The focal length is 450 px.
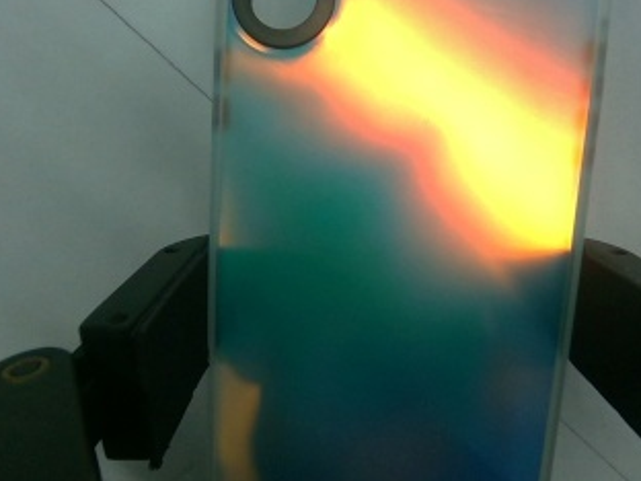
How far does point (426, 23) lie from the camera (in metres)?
0.068

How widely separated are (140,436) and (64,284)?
0.066m

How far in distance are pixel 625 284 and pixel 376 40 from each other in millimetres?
54

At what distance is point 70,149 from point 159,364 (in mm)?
72

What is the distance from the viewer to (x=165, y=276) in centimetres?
7.4

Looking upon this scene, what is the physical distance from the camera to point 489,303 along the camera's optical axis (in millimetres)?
74

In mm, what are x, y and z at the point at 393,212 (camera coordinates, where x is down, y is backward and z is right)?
(-5, -72, 12)

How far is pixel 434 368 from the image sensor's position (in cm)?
7.6

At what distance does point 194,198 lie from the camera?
0.111 metres

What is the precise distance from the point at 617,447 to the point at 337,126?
105 millimetres

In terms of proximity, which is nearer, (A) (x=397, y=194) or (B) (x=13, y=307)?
(A) (x=397, y=194)

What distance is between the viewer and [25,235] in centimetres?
11.6

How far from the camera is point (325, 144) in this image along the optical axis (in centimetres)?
7.2

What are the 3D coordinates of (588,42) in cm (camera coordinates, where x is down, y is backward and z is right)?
(-3.2, -6.8, 4.3)

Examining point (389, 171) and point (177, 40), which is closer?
point (389, 171)

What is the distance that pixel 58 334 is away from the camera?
11.7 centimetres

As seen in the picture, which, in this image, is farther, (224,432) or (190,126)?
(190,126)

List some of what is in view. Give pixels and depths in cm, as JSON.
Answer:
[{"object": "phone", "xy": [403, 249], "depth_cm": 7.3}]
